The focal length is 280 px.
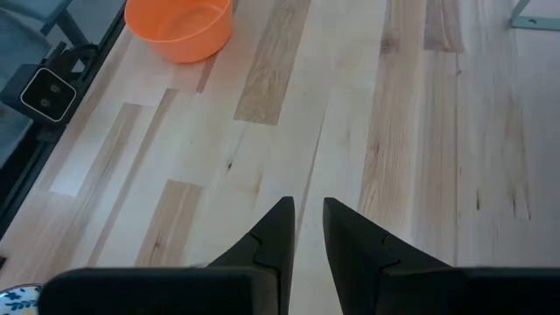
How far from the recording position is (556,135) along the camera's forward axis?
9.58 inches

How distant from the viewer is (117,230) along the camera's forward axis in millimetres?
254

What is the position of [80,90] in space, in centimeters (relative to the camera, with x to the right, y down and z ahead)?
(-22.9, -8.0, 32.1)

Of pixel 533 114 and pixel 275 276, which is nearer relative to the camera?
pixel 275 276

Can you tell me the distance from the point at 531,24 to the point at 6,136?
1.883 ft

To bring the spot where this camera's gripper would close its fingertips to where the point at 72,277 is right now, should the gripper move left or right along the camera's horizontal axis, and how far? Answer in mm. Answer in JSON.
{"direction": "left", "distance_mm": 37}

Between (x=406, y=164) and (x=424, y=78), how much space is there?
0.319ft

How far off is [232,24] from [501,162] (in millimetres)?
305

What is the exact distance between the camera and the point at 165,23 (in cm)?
35.0

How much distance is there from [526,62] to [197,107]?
1.089 feet

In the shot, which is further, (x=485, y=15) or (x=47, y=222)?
(x=485, y=15)

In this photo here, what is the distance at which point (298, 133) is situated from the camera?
27.3 centimetres

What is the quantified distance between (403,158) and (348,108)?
7.0 centimetres

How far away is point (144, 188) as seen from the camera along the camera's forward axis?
0.879ft

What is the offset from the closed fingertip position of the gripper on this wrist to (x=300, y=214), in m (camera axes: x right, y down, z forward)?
(0.007, 0.028, 0.132)

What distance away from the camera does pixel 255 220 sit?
0.800 ft

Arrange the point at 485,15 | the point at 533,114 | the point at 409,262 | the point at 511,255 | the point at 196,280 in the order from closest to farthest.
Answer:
the point at 196,280
the point at 409,262
the point at 511,255
the point at 533,114
the point at 485,15

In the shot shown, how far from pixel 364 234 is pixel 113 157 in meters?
0.287

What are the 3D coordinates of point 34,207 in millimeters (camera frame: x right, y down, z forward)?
(-240, 47, 274)

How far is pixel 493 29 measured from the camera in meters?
0.295

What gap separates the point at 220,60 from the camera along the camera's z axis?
32.1cm

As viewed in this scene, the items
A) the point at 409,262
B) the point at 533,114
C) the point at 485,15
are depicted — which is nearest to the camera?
the point at 409,262

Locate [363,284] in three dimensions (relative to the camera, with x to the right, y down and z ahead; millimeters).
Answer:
(20, 30, 67)

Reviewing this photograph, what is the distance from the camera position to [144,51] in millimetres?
341

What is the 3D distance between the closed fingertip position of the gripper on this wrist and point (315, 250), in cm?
13.2

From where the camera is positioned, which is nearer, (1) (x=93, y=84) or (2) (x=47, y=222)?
(2) (x=47, y=222)

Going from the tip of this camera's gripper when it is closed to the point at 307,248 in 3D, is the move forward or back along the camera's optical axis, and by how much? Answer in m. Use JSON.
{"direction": "forward", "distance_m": 0.120}
